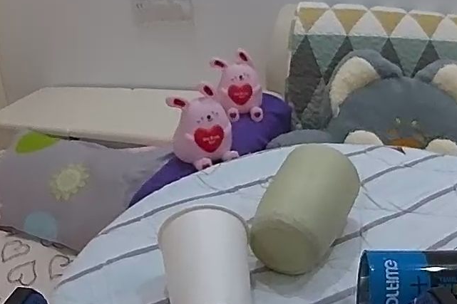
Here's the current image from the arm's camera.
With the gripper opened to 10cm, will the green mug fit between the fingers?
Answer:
Yes
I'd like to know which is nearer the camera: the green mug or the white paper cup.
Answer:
white paper cup
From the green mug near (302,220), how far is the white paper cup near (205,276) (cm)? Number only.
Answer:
9.2
